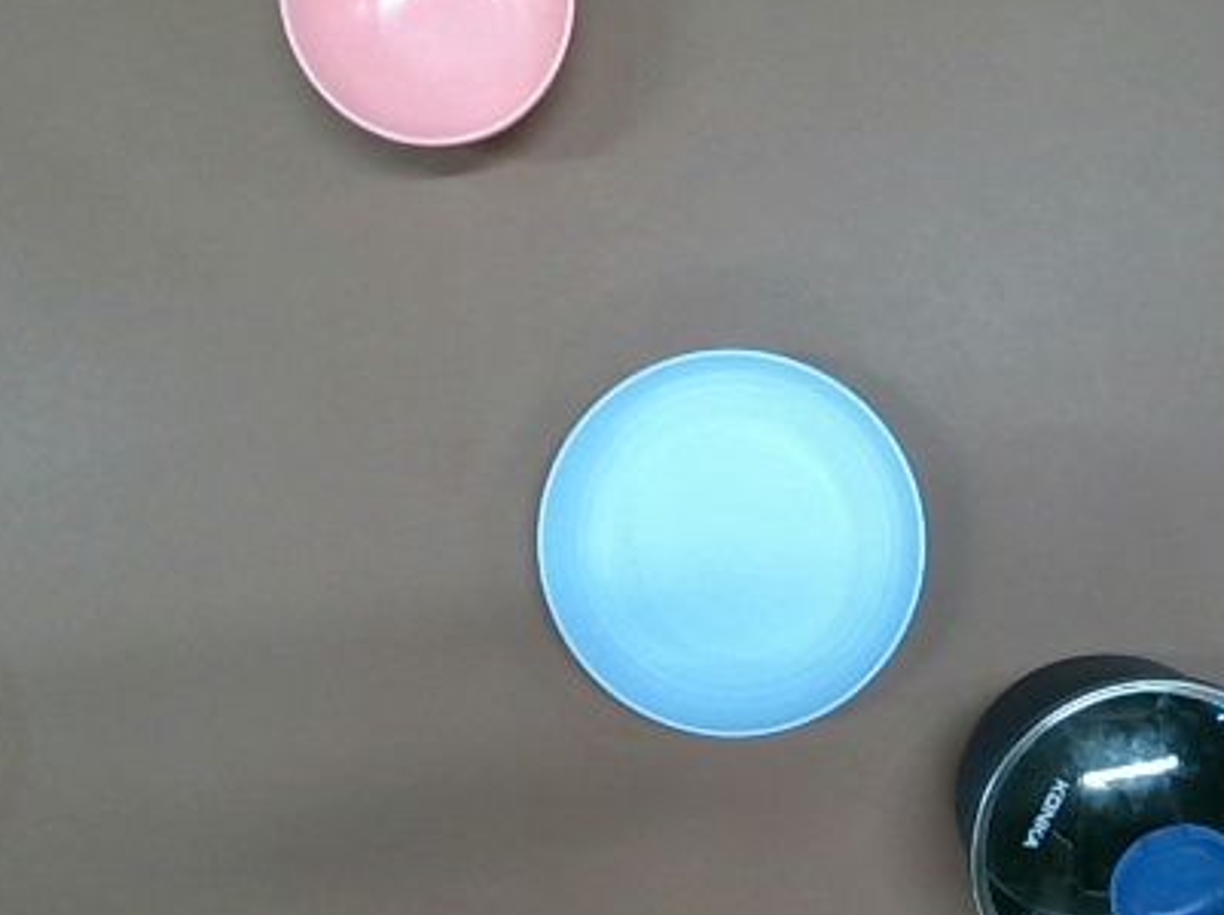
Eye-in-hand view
In reality, the blue plate is 20 centimeters wide.
